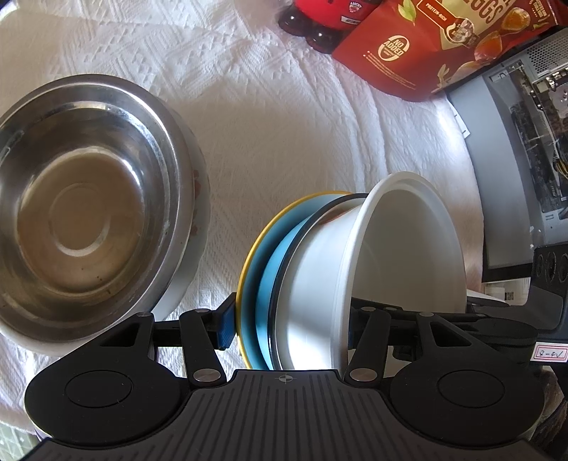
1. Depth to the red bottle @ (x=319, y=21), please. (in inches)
9.4 in
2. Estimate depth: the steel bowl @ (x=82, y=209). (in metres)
0.153 m
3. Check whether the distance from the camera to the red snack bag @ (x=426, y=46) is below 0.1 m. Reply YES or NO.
NO
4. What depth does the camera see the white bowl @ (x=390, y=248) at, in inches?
7.1 in
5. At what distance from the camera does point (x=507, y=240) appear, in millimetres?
283 mm
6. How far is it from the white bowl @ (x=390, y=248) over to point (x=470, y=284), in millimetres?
251 mm
